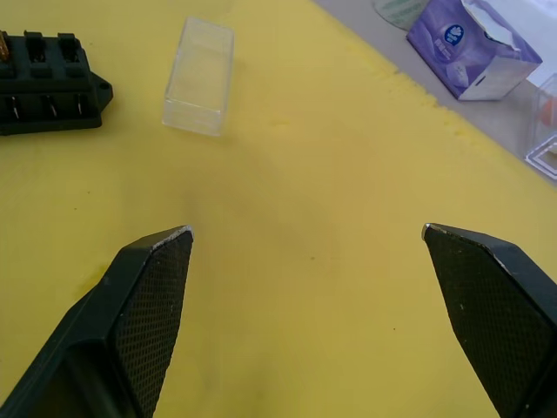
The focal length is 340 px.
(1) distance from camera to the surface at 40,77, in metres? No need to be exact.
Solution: Roughly 0.16 metres from the viewpoint.
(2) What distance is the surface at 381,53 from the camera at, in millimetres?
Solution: Somewhere near 400 millimetres.
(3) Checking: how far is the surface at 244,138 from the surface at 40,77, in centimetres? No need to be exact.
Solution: My estimate is 11 centimetres.
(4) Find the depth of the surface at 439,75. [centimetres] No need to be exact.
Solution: Estimated at 41 centimetres.
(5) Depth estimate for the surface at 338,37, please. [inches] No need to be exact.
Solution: 14 inches, roughly.
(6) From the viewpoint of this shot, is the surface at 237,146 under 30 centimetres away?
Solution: yep
